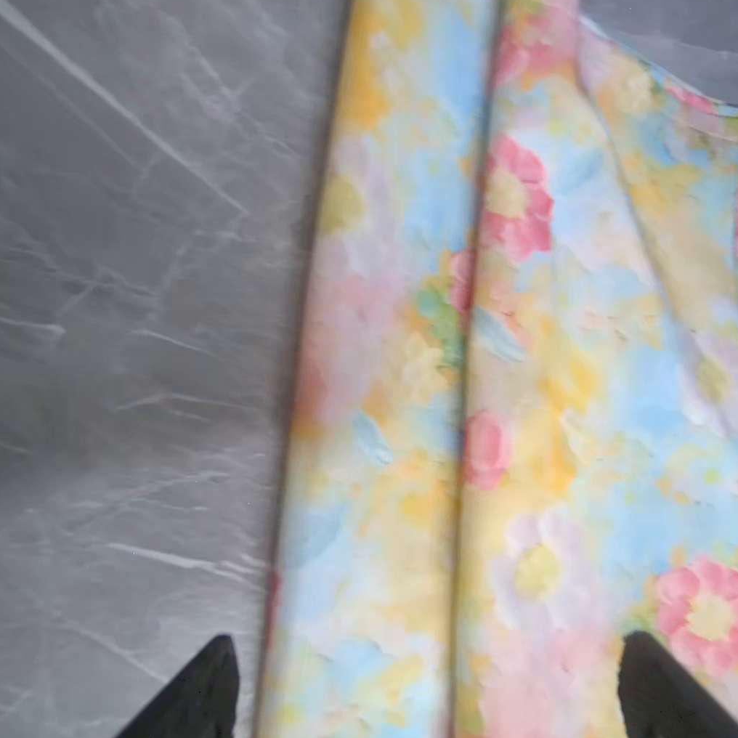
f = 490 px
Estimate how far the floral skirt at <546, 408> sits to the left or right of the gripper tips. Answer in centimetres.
4.8 cm right
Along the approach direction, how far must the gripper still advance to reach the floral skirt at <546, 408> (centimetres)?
11.2 cm
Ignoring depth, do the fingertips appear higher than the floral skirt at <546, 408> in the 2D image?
no
